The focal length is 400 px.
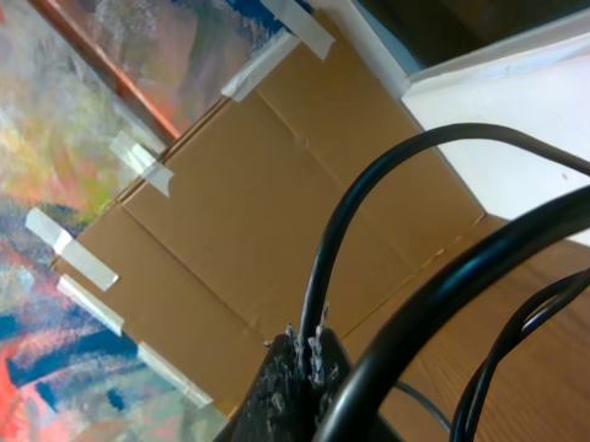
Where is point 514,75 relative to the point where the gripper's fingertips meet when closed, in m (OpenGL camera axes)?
(0.285, 0.224, -0.416)

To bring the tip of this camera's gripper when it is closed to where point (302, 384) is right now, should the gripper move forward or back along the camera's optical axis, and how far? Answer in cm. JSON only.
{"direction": "back", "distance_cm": 2.8}

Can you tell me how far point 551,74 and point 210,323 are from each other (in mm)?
816

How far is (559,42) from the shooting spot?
43.3 cm

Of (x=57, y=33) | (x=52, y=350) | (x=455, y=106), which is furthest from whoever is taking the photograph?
(x=52, y=350)

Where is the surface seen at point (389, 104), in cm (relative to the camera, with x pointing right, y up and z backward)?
(20.9, 25.8, -88.1)

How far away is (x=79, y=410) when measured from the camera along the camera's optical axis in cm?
97.1

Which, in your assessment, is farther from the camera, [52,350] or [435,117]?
[52,350]

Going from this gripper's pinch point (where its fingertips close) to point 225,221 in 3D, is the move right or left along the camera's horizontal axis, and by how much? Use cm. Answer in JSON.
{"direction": "left", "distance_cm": 15.7}

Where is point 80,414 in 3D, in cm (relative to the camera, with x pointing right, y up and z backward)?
(-52.5, -47.4, -97.4)

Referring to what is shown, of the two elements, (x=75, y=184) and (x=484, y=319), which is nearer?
(x=484, y=319)

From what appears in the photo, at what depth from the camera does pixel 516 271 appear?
73.9cm

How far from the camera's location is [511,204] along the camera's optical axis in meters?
0.799

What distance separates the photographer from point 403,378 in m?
0.740

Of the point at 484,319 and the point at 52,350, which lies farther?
the point at 52,350

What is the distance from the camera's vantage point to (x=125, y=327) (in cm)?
93.4

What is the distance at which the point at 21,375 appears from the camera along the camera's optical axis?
3.072ft

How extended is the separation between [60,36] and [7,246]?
1.516ft

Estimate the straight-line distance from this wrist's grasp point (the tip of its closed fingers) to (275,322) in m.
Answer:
0.898

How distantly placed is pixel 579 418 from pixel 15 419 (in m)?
1.154

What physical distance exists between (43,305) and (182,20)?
0.700 metres

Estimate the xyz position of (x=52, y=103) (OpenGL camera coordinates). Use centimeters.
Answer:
(-50.2, 24.3, -82.0)

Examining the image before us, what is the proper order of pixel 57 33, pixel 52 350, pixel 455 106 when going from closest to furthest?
pixel 455 106, pixel 57 33, pixel 52 350

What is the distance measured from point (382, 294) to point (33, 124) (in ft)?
2.826

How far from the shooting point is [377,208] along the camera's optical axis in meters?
0.927

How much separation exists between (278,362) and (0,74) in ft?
3.243

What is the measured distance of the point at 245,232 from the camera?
91.1cm
